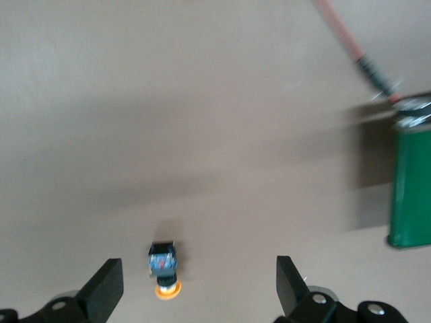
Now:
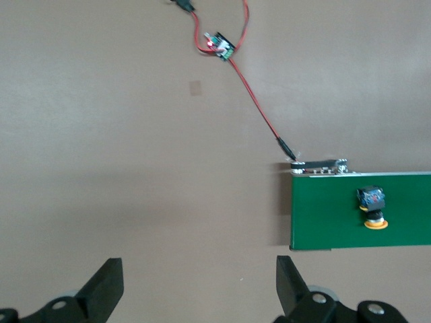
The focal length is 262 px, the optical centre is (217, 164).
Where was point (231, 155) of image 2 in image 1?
[275, 108]
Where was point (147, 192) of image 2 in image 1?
[148, 189]
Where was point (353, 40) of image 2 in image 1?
out of view
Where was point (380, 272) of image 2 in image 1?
out of view
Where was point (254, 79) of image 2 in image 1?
out of view
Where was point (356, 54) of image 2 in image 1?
out of view
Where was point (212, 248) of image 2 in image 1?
[260, 248]
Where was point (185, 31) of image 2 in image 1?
out of view
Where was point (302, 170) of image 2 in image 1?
[422, 119]
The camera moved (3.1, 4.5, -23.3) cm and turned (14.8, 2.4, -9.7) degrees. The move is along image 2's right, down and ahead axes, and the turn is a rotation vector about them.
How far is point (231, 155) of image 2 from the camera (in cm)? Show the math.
In image 1: (275, 108)
Lens distortion: small
With the camera's turn undone = (275, 108) rotated by (-14.8, -2.4, 9.7) degrees = (265, 186)
Disparity in x = 265 - 231 = 34 px
Pixels from centre = 265 - 217 = 48 px
Depth = (focal length * move right - pixels from centre * move ahead) / disparity = (262 * 3.1 - 48 * (-23.3)) / 34 = (812.2 - (-1118.4)) / 34 = 1930.6 / 34 = 56.8 cm
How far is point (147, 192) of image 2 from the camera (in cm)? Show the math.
In image 1: (148, 189)
Lens distortion: small
With the camera's turn undone = (148, 189) rotated by (-14.8, -2.4, 9.7) degrees = (123, 247)
Disparity in y = 247 - 192 = 55 px
Pixels from centre = 247 - 164 = 83 px
Depth = (focal length * move down - pixels from centre * move ahead) / disparity = (262 * 4.5 - 83 * (-23.3)) / 55 = (1179 - (-1933.9)) / 55 = 3112.9 / 55 = 56.6 cm
